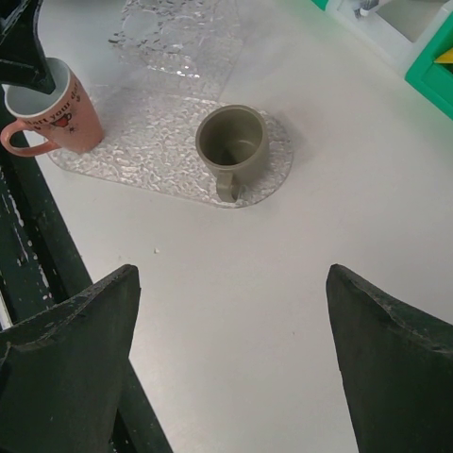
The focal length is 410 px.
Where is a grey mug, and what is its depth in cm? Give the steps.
Pixel: (232, 142)
Edge pixels: (218, 110), (252, 181)
Size in pixels = sqrt((252 - 218)^2 + (181 - 110)^2) = 79 px
Real size ≈ 7.4 cm
Depth = focal length * real size / size in pixels = 410 * 7.4 / 79 = 38.4 cm
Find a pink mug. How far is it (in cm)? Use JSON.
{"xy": [58, 113], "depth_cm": 37.8}
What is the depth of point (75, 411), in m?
0.088
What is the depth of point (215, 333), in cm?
36.4
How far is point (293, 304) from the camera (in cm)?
36.1
